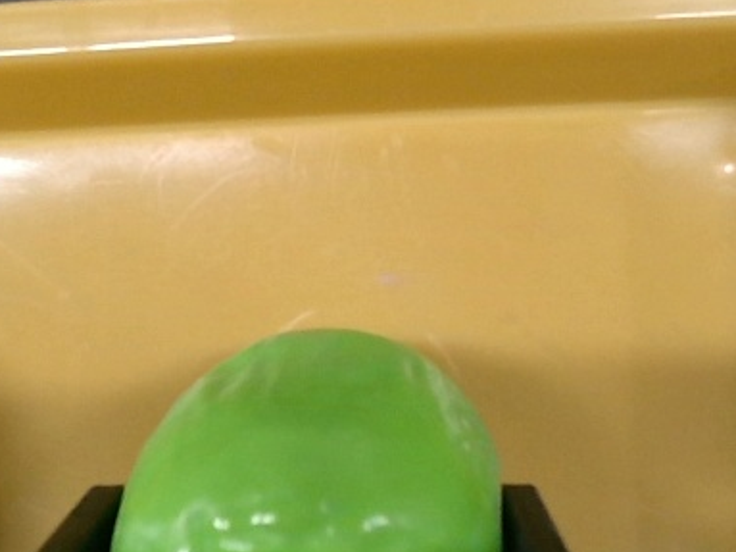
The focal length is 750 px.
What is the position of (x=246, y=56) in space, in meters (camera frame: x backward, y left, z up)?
(-0.167, 0.028, 0.050)

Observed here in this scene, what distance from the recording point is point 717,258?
0.187 metres

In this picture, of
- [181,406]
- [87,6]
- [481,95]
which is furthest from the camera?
[481,95]

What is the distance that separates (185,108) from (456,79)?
0.222 ft

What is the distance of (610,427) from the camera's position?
189 millimetres

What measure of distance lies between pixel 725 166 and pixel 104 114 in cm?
15.7

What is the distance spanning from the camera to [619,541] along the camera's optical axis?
7.44 inches

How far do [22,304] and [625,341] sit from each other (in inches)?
6.12

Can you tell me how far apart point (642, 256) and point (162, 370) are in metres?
0.125

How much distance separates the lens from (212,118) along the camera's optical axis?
19.0 cm

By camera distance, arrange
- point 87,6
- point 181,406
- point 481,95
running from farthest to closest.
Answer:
point 481,95 → point 87,6 → point 181,406

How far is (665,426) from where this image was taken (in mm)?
188

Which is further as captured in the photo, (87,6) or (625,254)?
(625,254)

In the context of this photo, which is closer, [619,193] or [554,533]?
[554,533]

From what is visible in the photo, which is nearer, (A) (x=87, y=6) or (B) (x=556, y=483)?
(A) (x=87, y=6)

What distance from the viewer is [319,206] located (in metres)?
0.190

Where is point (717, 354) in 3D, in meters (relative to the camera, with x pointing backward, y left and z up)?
(-0.187, -0.087, -0.020)

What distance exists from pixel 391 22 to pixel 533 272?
7.1cm

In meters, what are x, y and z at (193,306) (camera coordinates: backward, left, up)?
(-0.191, 0.045, -0.008)

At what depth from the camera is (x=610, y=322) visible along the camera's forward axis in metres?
0.188

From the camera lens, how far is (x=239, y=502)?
0.374 ft

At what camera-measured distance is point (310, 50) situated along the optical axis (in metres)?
0.166
